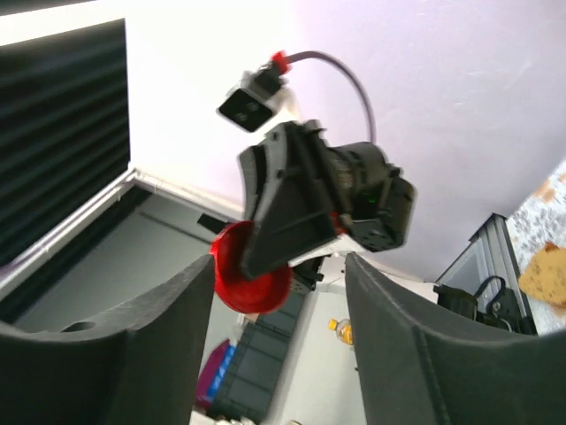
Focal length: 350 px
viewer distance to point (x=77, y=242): 2.840 m
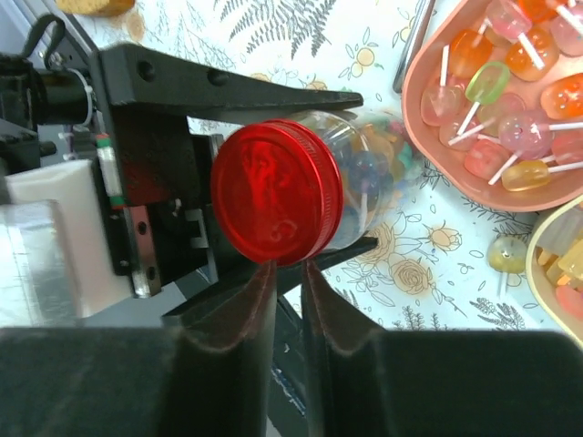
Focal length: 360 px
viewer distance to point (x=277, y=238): 0.153 m
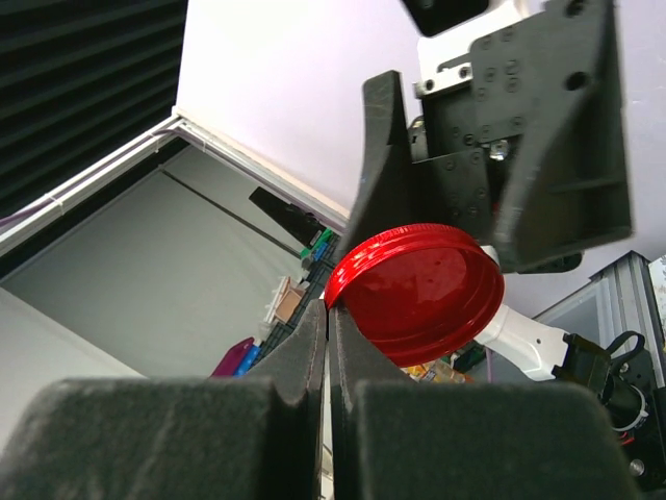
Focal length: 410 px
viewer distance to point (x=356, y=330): 0.108 m
